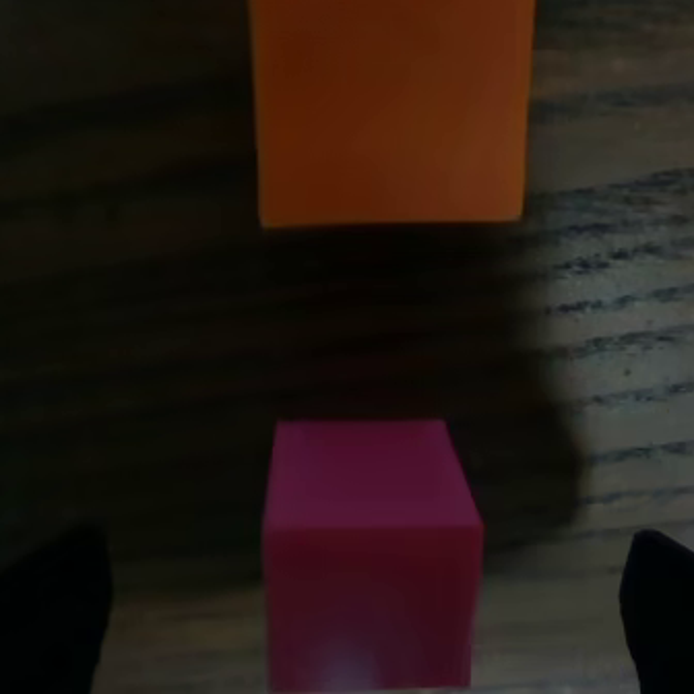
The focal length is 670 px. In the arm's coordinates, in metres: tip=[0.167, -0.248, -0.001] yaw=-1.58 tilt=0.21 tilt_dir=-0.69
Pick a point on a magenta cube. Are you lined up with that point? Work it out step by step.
Magenta cube: pixel (370, 550)
Spot straight below the gripper: (358, 571)
Error right in the image ≈ 0.000 m
Error up in the image ≈ 0.015 m
Image right, in the arm's axes = (cos(yaw), sin(yaw)) = (cos(-1.58), sin(-1.58)) = (-0.009, -1.000)
Image up, in the arm's axes = (-sin(yaw), cos(yaw)) = (1.000, -0.009)
Move = error right × image right + error up × image up = 0.000 × (-0.009, -1.000) + 0.015 × (1.000, -0.009) = (0.015, 0.000) m
Goal = tip + move = (0.167, -0.248) + (0.015, 0.000) = (0.182, -0.248) m
Distance to move = √(0.015² + 0.000²) = 0.015 m
Lined up (within 0.02 m)? 0.015 < 0.02, so yes
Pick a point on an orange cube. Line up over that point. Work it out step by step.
Orange cube: pixel (389, 85)
Spot straight below the gripper: (358, 571)
Error right in the image ≈ 0.001 m
Error up in the image ≈ 0.065 m
Image right, in the arm's axes = (cos(yaw), sin(yaw)) = (cos(-1.58), sin(-1.58)) = (-0.009, -1.000)
Image up, in the arm's axes = (-sin(yaw), cos(yaw)) = (1.000, -0.009)
Move = error right × image right + error up × image up = 0.001 × (-0.009, -1.000) + 0.065 × (1.000, -0.009) = (0.065, -0.002) m
Goal = tip + move = (0.167, -0.248) + (0.065, -0.002) = (0.232, -0.250) m
Distance to move = √(0.065² + (-0.002)²) = 0.065 m
Lined up before moving (within 0.02 m)? 0.065 ≥ 0.02, so no
